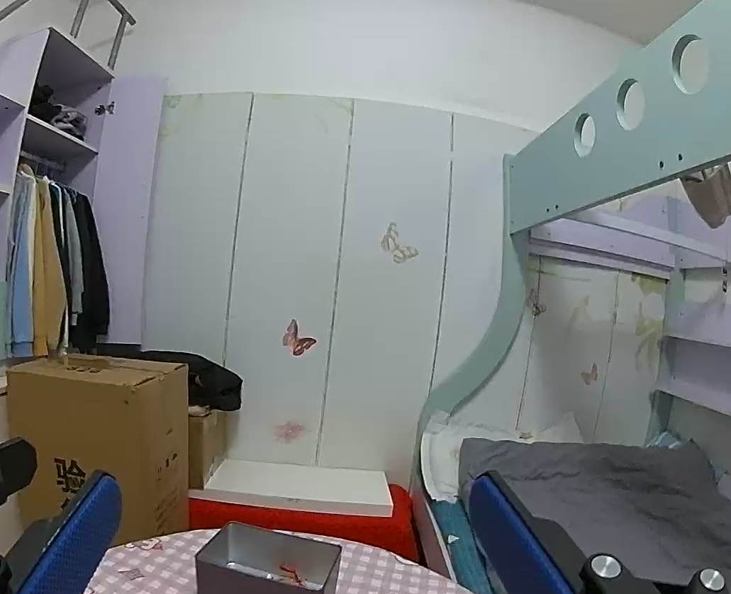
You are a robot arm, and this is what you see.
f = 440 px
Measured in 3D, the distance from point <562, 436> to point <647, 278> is 78.3 cm.
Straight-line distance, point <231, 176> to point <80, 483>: 118.6 cm.
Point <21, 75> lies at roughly 95.9 cm from the camera.
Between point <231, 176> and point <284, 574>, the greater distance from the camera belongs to point <231, 176>.
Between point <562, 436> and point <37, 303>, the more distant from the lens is point <562, 436>.
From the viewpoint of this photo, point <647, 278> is 164.5 cm away.
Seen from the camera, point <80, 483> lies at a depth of 84.7 cm.
